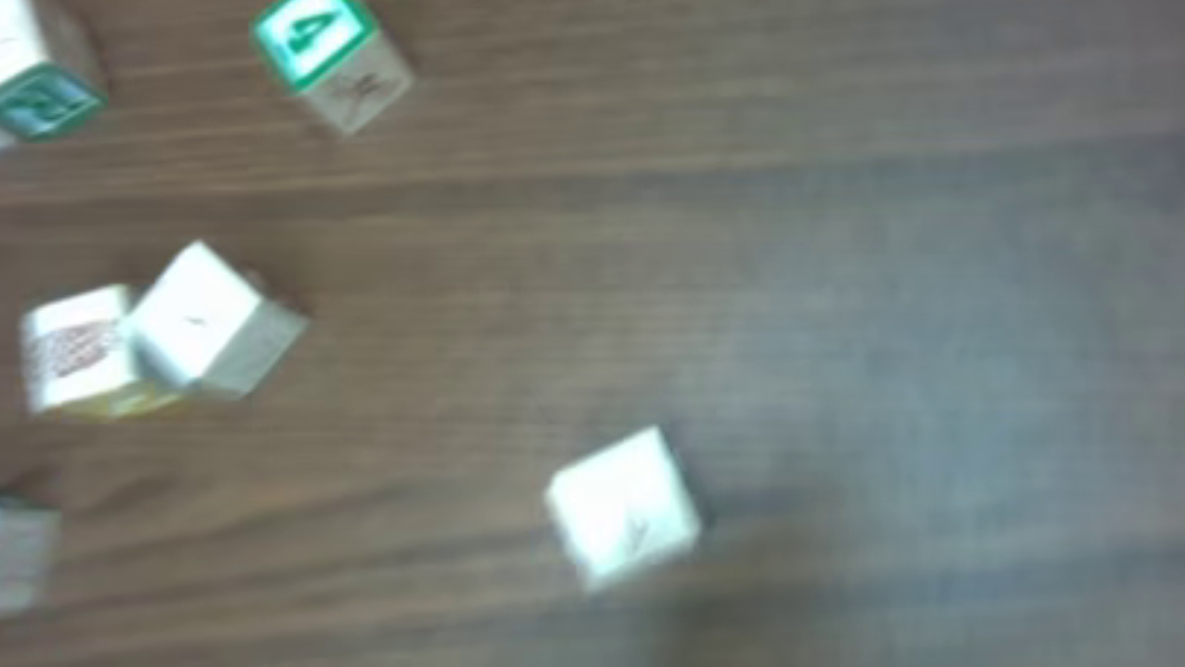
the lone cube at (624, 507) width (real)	1.4 inches
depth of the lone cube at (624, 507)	9.3 inches
